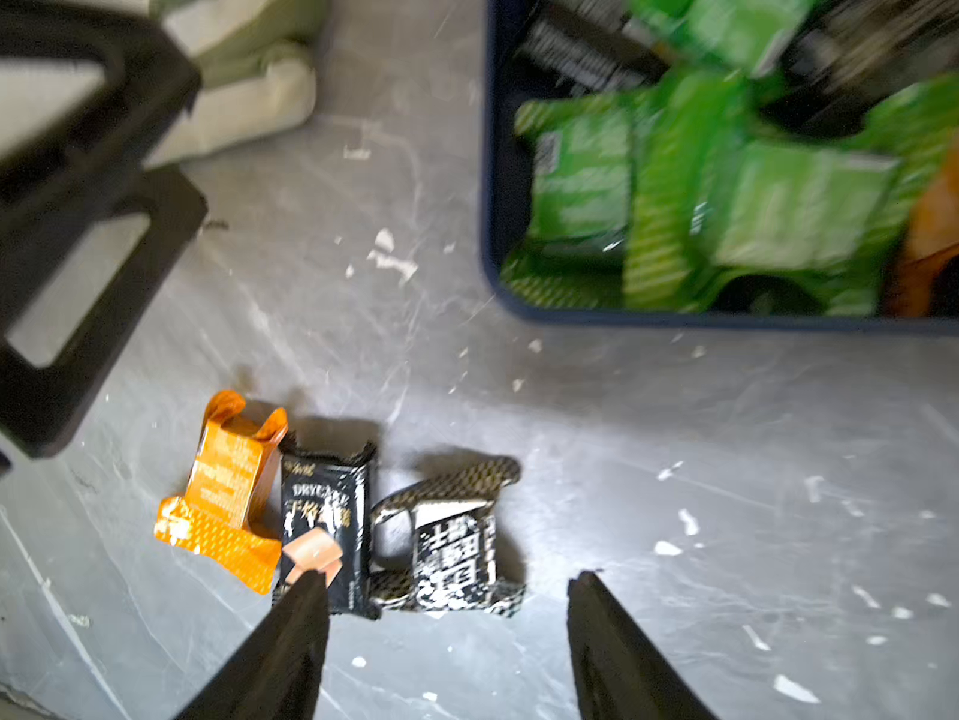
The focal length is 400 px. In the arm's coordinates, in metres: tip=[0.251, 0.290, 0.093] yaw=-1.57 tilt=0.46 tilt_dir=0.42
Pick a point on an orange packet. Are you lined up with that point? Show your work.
Orange packet: at (203, 518)
Going straight down, the gripper lands at: (473, 478)
Offset right in the picture: about -0.132 m
Offset up in the picture: about -0.028 m
Picture right, in the arm's axes = (cos(yaw), sin(yaw)) = (cos(-1.57), sin(-1.57)) = (0.001, -1.000)
Picture up, in the arm's axes = (-sin(yaw), cos(yaw)) = (1.000, 0.001)
Move = offset right * picture right + offset up * picture up = -0.132 * (0.001, -1.000) + (-0.028) * (1.000, 0.001) = (-0.028, 0.132) m
Goal = tip + move = (0.251, 0.290) + (-0.028, 0.132) = (0.223, 0.422) m
Distance to move = sqrt((-0.028)^2 + 0.132^2) = 0.135 m
Lined up (within 0.02 m)? 0.135 >= 0.02, so no
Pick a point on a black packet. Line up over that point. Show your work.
Black packet: at (327, 483)
Going straight down, the gripper lands at: (473, 478)
Offset right in the picture: about -0.064 m
Offset up in the picture: about -0.005 m
Picture right, in the arm's axes = (cos(yaw), sin(yaw)) = (cos(-1.57), sin(-1.57)) = (0.001, -1.000)
Picture up, in the arm's axes = (-sin(yaw), cos(yaw)) = (1.000, 0.001)
Move = offset right * picture right + offset up * picture up = -0.064 * (0.001, -1.000) + (-0.005) * (1.000, 0.001) = (-0.005, 0.064) m
Goal = tip + move = (0.251, 0.290) + (-0.005, 0.064) = (0.246, 0.354) m
Distance to move = sqrt((-0.005)^2 + 0.064^2) = 0.064 m
Lined up already (within 0.02 m)? 0.064 >= 0.02, so no
